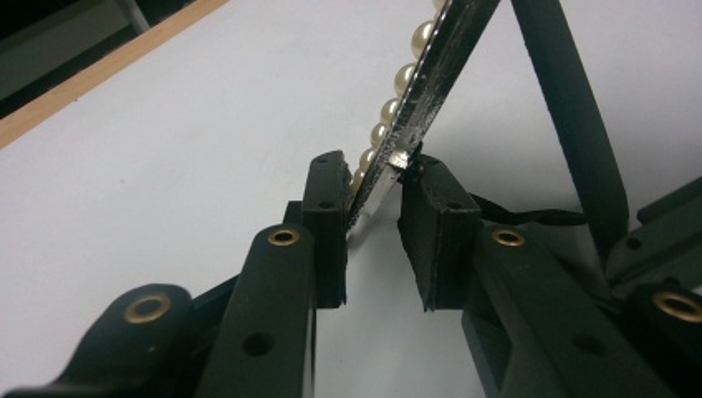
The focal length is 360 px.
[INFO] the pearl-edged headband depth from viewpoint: 7.4 cm
